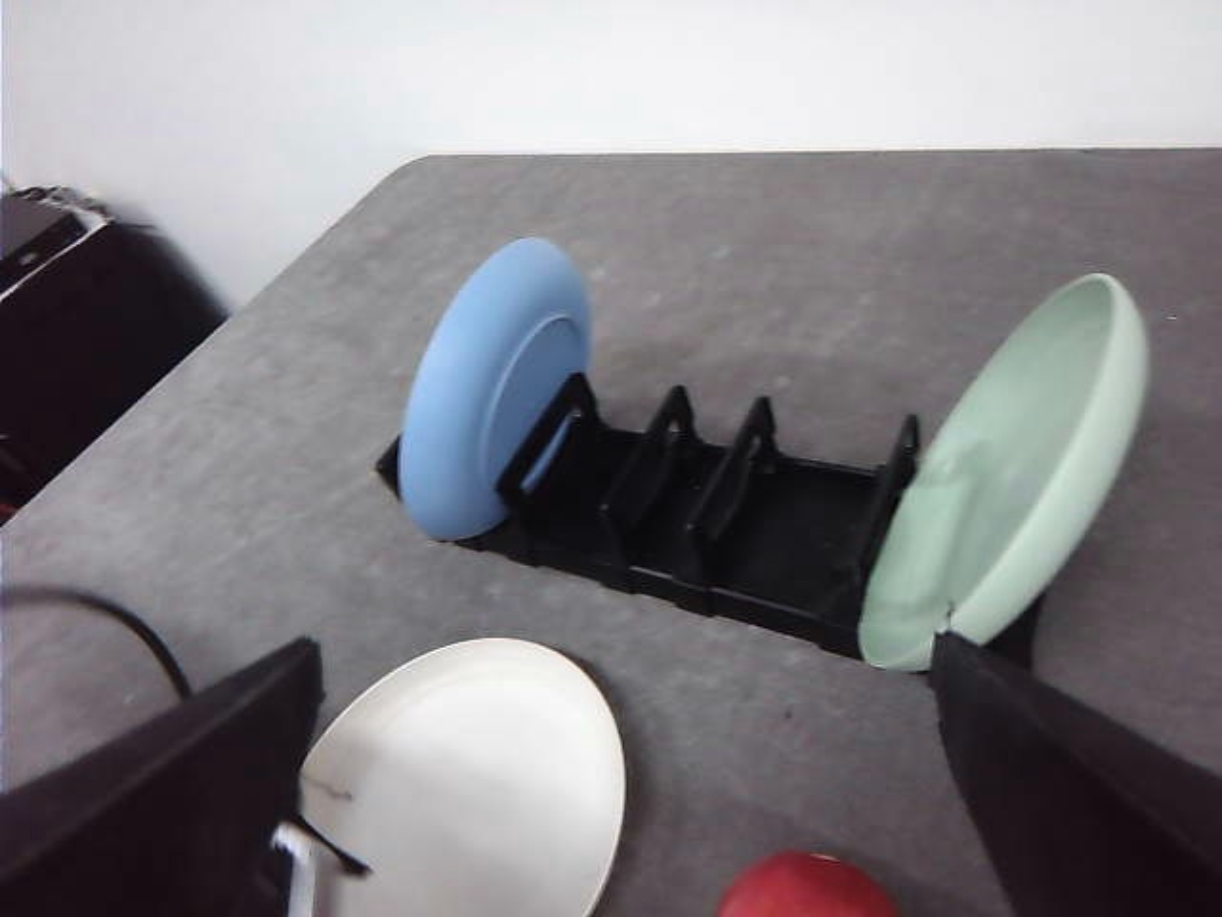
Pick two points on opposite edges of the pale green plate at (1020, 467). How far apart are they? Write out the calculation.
Physical span ≈ 17.2 cm
Edges: (898, 667), (1126, 293)
Apparent span = √((1126 − 898)² + (667 − 293)²) = 438 px
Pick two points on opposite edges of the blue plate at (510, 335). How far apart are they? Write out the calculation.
Physical span ≈ 18.0 cm
Edges: (416, 521), (562, 255)
Apparent span = √((562 − 416)² + (521 − 255)²) = 303 px
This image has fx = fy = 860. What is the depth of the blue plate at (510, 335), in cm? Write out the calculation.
Distance from the camera = focal length × physical span / apparent span = 860 × 18.0 / 303 = 51.1 cm
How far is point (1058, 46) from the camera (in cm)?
64.2
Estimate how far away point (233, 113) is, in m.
1.255
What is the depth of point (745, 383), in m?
0.630
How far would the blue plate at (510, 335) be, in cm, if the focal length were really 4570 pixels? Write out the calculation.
Distance from the camera = focal length × physical span / apparent span = 4570 × 18.0 / 303 = 271.5 cm
